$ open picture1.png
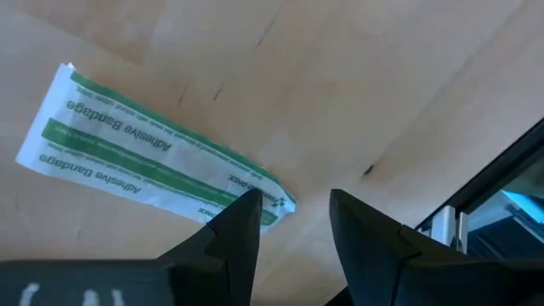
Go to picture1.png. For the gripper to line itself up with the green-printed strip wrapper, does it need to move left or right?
Left.
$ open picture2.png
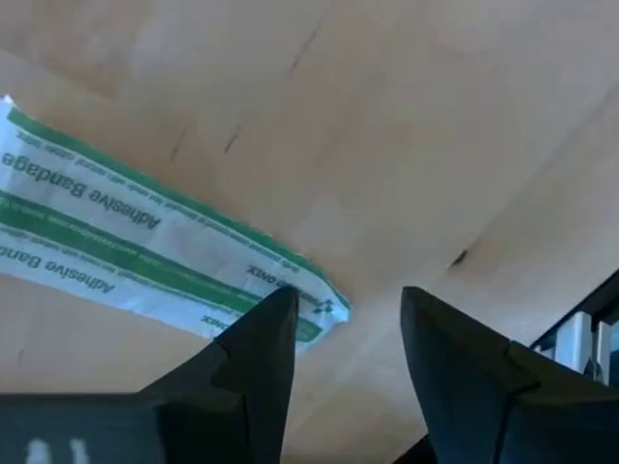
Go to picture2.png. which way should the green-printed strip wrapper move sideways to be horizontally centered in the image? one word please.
Right.
